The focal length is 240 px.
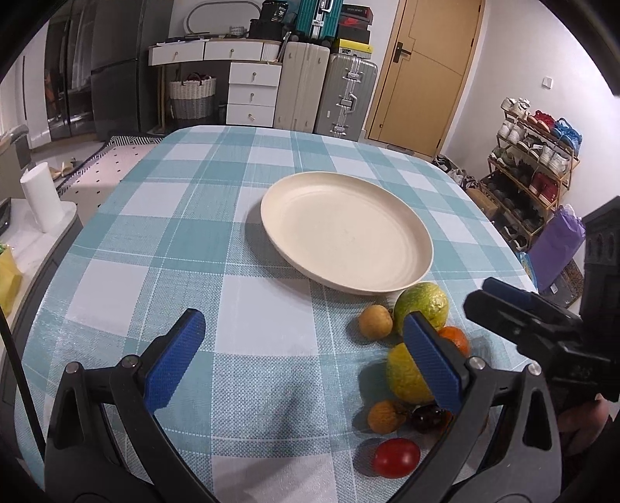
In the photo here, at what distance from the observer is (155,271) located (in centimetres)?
19.0

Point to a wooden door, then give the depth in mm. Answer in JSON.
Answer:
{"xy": [426, 70], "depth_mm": 1627}

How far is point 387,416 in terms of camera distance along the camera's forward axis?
0.118m

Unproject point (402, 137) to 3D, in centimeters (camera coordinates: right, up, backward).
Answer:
(101.8, 109.1, -216.6)

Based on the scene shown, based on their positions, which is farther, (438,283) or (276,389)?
(438,283)

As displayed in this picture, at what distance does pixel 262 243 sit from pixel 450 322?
0.220 metres

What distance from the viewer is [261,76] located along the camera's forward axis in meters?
1.307

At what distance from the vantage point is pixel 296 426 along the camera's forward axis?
125mm

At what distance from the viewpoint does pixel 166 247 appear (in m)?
0.213

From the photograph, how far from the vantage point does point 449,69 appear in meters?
1.581

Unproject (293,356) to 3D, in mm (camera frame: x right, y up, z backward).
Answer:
(-8, -86, -164)

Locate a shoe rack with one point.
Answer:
(531, 170)

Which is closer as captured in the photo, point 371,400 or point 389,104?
point 371,400

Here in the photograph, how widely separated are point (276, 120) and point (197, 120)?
59.4cm

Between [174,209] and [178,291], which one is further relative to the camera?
[174,209]

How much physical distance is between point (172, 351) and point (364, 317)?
0.485ft

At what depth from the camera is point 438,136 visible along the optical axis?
6.993 ft

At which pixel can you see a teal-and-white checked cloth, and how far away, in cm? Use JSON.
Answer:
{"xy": [194, 217], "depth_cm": 25.4}

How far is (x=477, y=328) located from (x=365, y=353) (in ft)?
0.496

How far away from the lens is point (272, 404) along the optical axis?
134mm
